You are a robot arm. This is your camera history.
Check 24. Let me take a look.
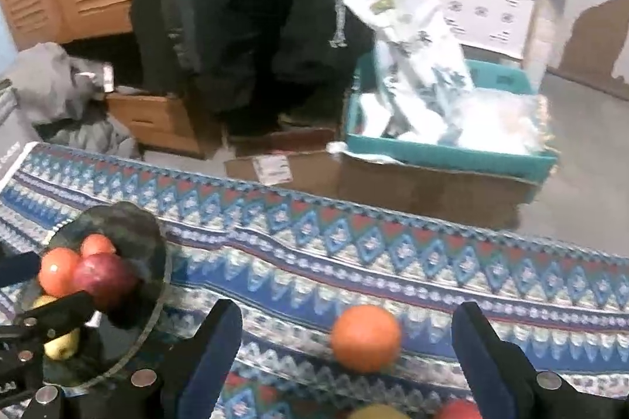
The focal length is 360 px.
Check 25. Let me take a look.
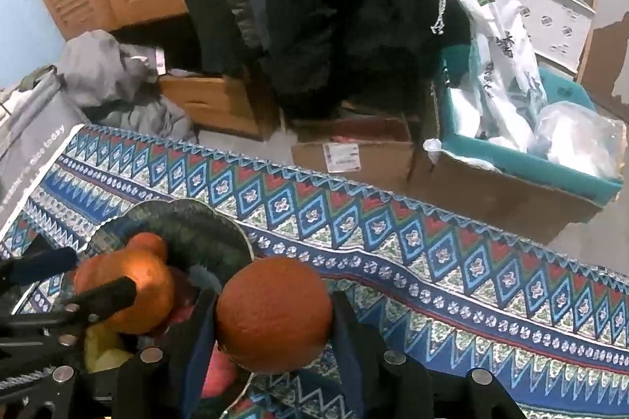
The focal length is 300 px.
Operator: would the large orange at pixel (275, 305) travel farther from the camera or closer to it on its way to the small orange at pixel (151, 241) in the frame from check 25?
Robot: farther
